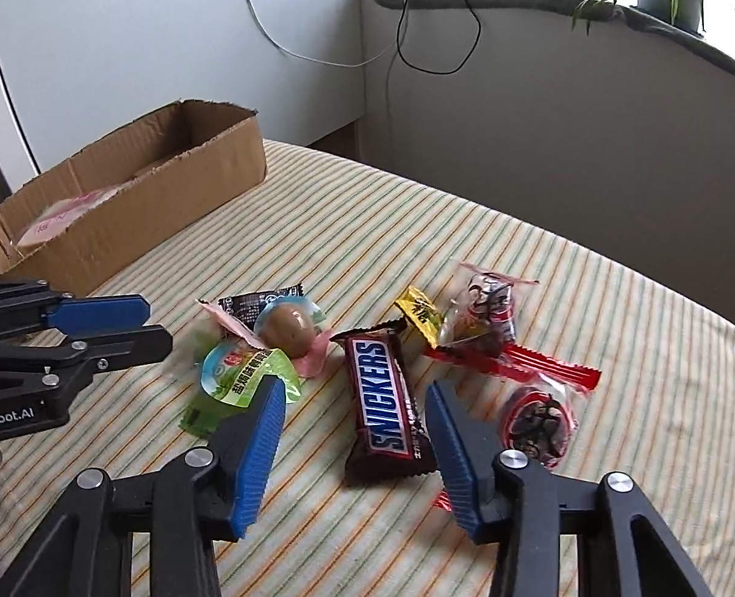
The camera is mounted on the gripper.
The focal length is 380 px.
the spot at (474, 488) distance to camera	7 centimetres
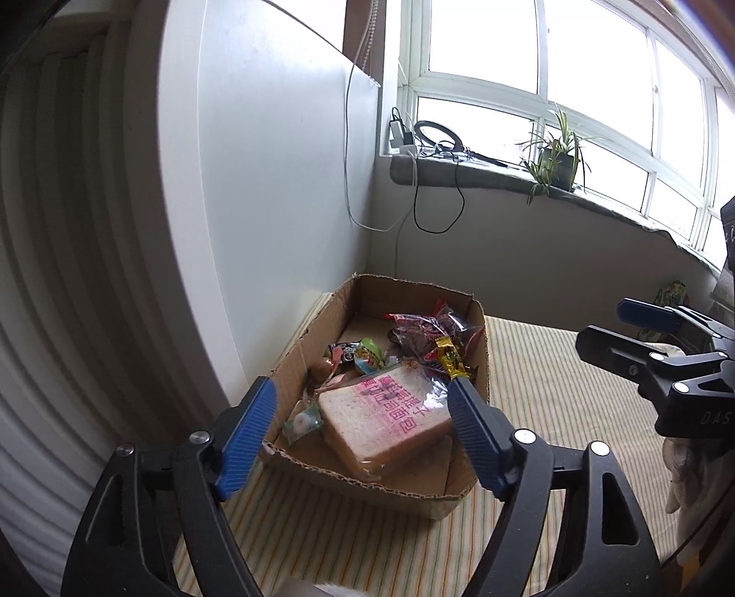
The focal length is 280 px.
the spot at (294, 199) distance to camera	31 centimetres
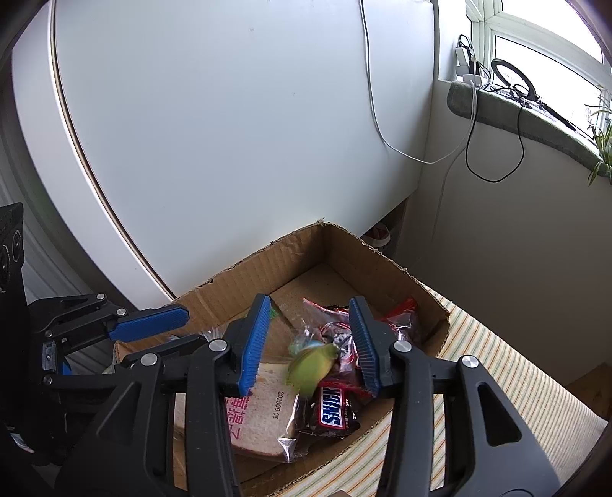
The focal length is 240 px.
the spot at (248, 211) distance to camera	26 centimetres
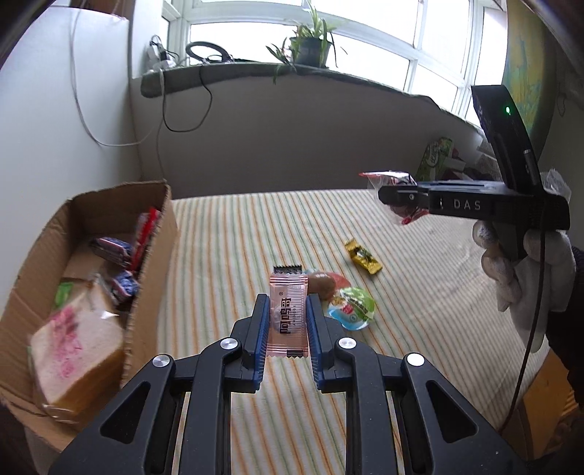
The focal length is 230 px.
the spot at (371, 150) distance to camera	73 centimetres
